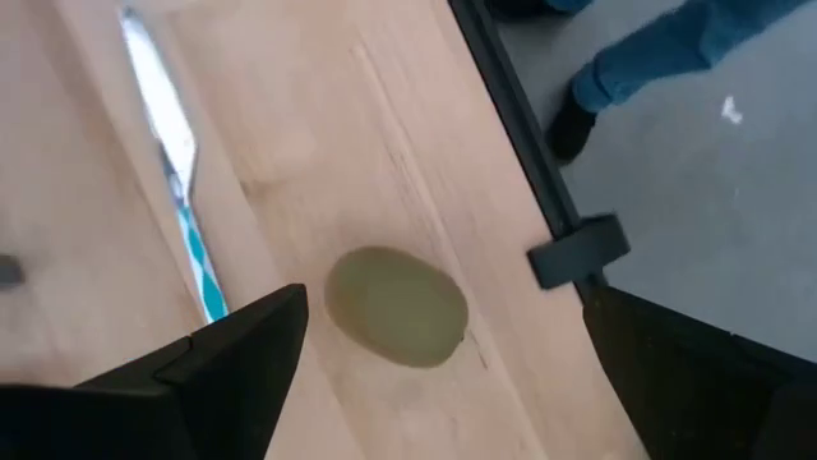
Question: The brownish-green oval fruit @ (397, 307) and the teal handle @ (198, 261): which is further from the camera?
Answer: The teal handle.

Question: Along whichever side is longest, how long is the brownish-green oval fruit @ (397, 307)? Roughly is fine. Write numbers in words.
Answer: Seven centimetres.

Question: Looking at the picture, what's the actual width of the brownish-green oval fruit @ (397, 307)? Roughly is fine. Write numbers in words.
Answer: Five centimetres.

